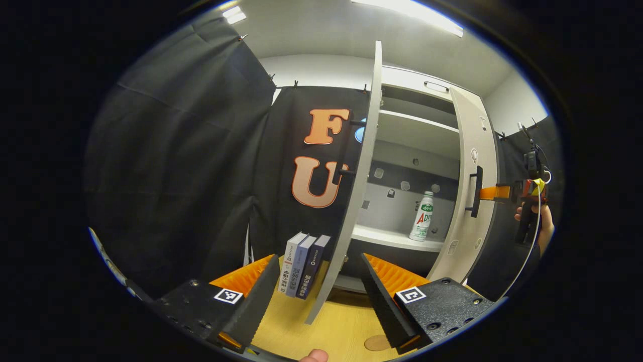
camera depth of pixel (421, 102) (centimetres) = 49
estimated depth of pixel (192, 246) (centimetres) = 52
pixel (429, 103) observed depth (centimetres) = 47
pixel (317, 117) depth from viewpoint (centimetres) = 98
